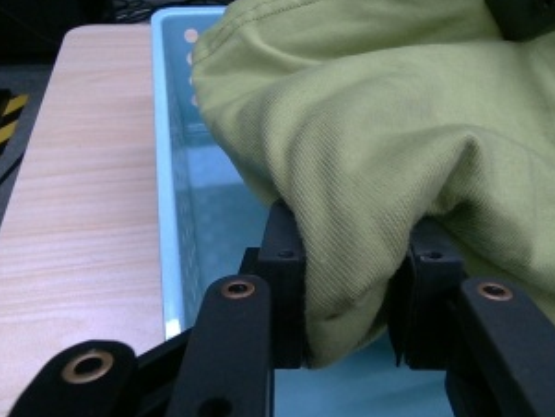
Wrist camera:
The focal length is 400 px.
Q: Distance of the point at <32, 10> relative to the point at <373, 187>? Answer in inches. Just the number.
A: 64.9
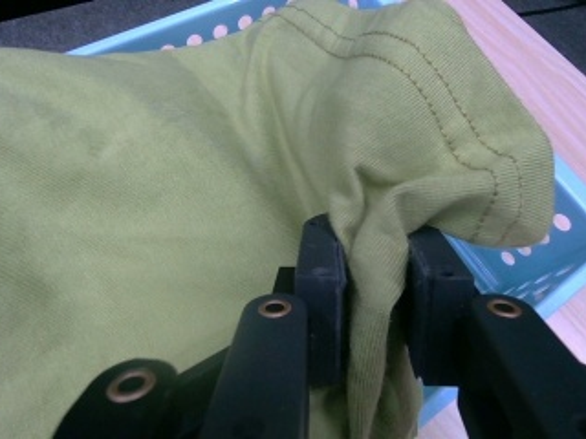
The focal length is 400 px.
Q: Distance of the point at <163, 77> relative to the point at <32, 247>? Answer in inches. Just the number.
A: 3.2
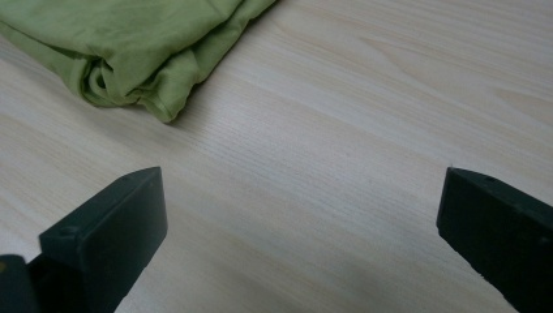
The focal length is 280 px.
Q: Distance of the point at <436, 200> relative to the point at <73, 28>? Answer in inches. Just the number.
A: 7.4
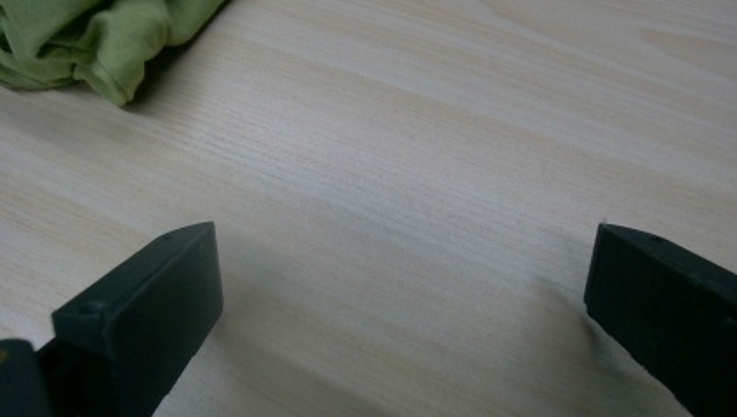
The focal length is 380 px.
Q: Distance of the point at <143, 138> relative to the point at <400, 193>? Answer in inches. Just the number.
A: 3.4
